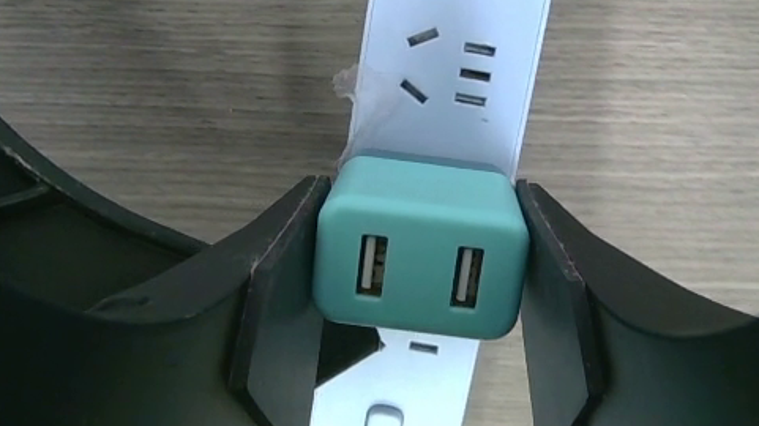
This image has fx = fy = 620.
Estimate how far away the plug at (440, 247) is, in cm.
11.5
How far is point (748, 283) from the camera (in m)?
0.192
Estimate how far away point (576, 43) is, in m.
0.183
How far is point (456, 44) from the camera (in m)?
0.152
